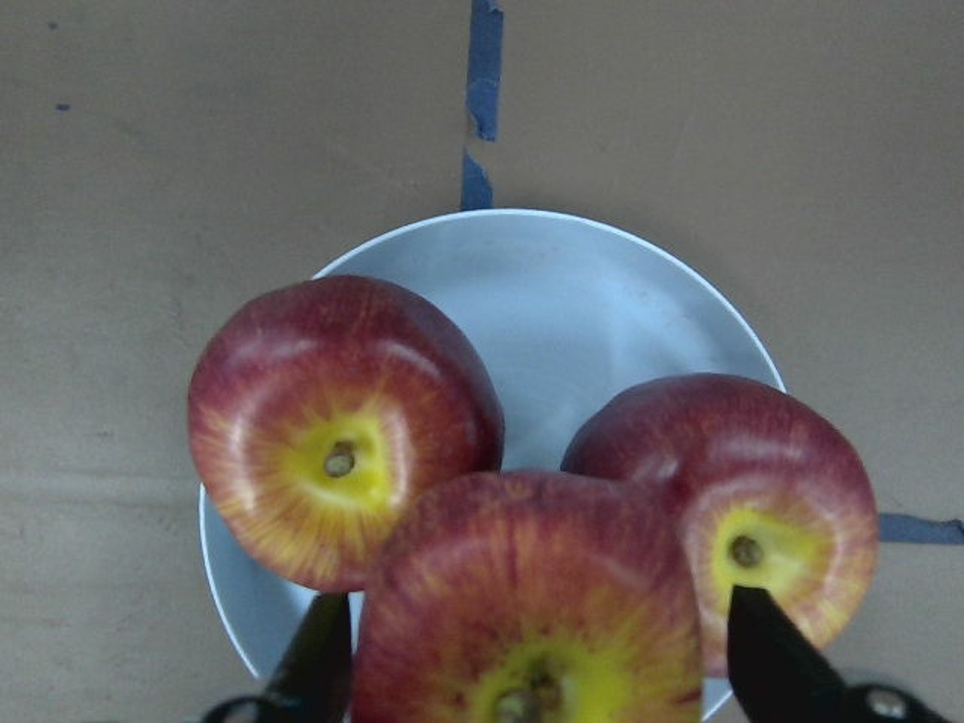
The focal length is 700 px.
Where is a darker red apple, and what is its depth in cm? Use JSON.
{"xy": [339, 398], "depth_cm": 15.3}
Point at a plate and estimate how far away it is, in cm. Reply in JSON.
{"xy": [577, 312], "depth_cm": 21.7}
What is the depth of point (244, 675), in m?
0.23
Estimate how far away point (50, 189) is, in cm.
21.3
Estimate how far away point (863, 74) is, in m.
0.22
